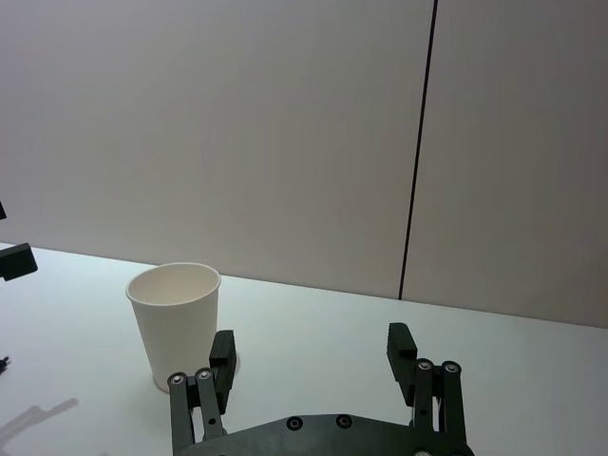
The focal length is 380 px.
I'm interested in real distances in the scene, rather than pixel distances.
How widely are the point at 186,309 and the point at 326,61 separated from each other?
0.34 meters

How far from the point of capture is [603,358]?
0.44 m

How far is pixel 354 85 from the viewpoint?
47.6 cm

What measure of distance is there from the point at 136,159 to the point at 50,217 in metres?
0.23

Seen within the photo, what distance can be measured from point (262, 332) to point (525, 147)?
0.40 m

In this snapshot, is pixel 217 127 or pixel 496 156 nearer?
pixel 496 156

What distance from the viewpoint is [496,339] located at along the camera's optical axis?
47.6 cm

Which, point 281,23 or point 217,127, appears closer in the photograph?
point 281,23

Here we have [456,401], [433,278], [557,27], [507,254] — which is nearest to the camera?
[456,401]

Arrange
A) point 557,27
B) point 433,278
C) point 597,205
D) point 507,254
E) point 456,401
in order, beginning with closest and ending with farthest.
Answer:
1. point 456,401
2. point 557,27
3. point 597,205
4. point 507,254
5. point 433,278

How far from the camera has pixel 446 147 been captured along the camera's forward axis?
47.1 centimetres

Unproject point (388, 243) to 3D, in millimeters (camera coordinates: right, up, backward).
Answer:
(124, -22, -537)

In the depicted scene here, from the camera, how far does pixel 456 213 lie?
1.624 ft

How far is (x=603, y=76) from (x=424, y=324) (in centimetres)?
34.8

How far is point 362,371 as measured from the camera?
16.64 inches

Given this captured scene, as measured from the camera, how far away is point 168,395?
15.05 inches

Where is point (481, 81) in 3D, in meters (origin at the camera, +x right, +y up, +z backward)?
(0.210, 0.172, -0.432)

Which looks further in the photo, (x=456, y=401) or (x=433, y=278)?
(x=433, y=278)

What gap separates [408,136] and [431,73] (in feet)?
0.25

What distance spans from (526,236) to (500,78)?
0.655 feet

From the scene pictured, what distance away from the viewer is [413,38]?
0.44 metres

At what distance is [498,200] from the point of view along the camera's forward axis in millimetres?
474

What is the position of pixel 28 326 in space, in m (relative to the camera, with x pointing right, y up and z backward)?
(-0.360, -0.130, -0.490)
